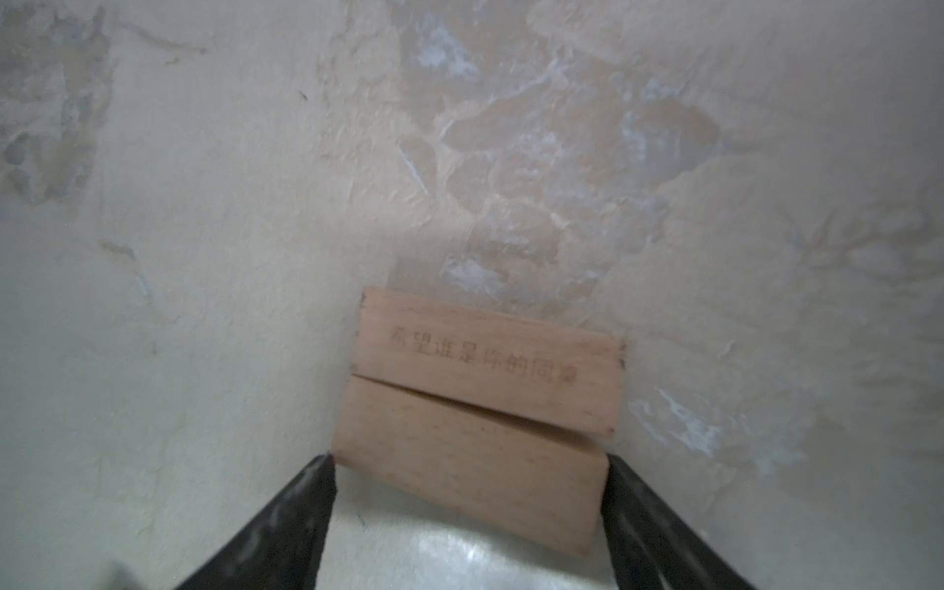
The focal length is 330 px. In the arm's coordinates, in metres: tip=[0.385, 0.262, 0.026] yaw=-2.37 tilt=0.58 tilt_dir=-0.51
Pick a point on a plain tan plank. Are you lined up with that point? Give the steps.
Plain tan plank: at (519, 474)
Spot straight below the gripper: (462, 480)
Gap right in the image ≈ 0.016 m
Gap up in the image ≈ 0.004 m
Image right, in the arm's axes = (cos(yaw), sin(yaw)) = (cos(-2.37), sin(-2.37)) = (-0.717, -0.697)
Image up, in the arm's axes = (-sin(yaw), cos(yaw)) = (0.697, -0.717)
Move = gap right · image right + gap up · image up = 0.016 · (-0.717, -0.697) + 0.004 · (0.697, -0.717) = (-0.009, -0.014) m
Target = tip + move = (0.385, 0.262) + (-0.009, -0.014) = (0.376, 0.248) m
Length of the move = √((-0.009)² + (-0.014)²) = 0.017 m
Lined up (within 0.02 m)? 0.017 < 0.02, so yes
